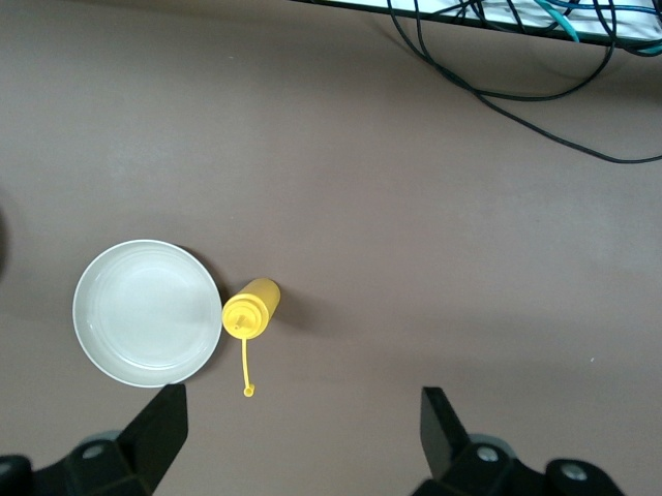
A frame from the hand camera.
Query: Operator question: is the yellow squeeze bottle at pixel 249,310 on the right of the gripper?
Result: no
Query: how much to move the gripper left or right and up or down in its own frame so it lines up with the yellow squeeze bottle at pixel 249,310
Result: 2.8 inches left, 1.1 inches down
